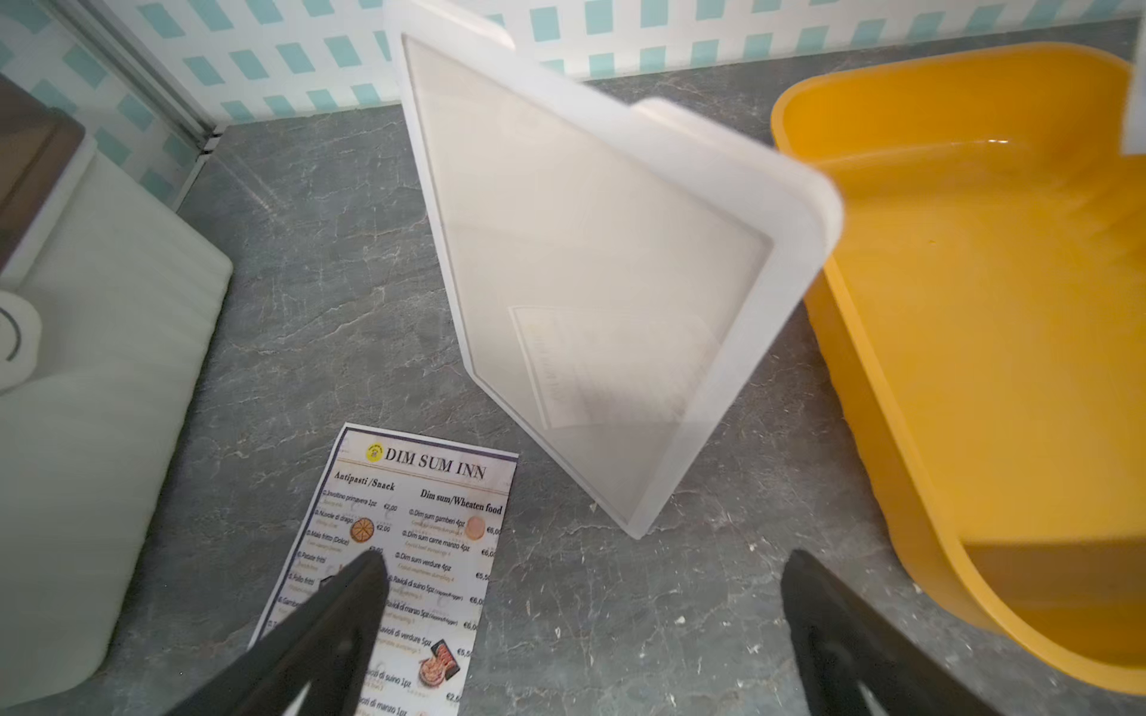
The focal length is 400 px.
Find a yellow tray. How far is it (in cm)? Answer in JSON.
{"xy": [976, 299], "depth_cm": 28.9}
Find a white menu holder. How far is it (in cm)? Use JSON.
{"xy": [634, 240], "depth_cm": 11.6}
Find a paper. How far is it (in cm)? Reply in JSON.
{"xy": [412, 496], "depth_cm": 27.5}
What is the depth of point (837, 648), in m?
0.075
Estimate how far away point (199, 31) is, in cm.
45.0
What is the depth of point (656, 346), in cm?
13.4
